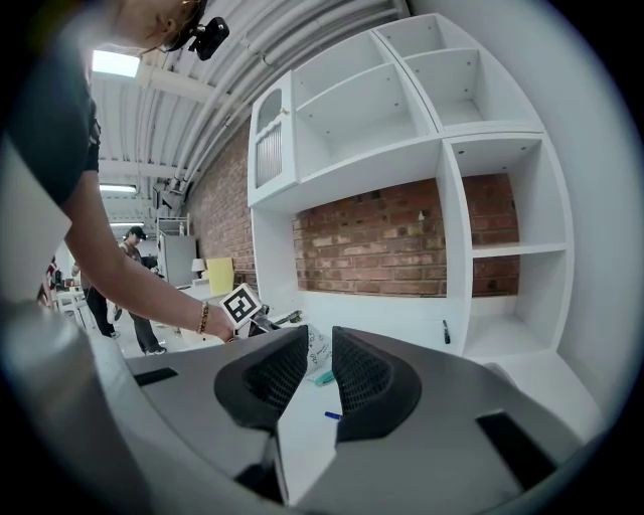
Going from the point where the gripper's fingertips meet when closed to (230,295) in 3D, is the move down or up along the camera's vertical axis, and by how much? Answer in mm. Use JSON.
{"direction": "down", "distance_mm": 31}

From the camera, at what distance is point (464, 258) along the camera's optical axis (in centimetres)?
24.8

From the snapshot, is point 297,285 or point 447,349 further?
point 297,285

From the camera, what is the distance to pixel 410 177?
0.443 meters

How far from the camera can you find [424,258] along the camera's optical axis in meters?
0.540

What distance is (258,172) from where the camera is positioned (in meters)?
0.581

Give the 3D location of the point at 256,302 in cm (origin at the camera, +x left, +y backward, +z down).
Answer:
(12.9, -27.5, 9.6)

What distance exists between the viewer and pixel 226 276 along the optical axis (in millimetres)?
1314

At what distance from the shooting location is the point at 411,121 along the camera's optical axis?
1.427ft

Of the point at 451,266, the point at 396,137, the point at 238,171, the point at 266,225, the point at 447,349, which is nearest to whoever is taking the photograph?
the point at 447,349

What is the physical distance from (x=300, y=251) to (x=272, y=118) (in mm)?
698

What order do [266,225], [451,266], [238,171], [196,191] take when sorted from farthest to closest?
1. [196,191]
2. [238,171]
3. [266,225]
4. [451,266]

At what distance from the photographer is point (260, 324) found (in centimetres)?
27.0

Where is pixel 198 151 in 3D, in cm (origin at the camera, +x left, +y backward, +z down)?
(164.9, -146.7, -135.5)

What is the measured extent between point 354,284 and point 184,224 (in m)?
3.251

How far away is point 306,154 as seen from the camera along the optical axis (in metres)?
0.495

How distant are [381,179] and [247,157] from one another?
51.37 inches

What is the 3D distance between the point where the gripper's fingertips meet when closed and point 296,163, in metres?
0.496

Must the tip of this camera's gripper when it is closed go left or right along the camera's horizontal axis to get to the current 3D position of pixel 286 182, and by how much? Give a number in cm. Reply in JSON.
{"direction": "left", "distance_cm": 11.3}

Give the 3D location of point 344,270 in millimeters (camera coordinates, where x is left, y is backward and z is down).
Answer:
(-109, -739, 84)

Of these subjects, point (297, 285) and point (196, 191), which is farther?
point (196, 191)

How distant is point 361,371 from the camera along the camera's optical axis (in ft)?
0.241

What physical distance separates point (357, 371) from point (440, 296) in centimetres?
63.2

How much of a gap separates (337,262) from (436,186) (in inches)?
21.66

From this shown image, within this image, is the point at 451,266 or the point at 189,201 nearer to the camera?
the point at 451,266

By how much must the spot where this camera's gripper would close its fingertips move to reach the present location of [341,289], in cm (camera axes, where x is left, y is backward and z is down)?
(-10.4, -64.7, 13.1)

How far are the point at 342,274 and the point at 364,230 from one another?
0.777ft
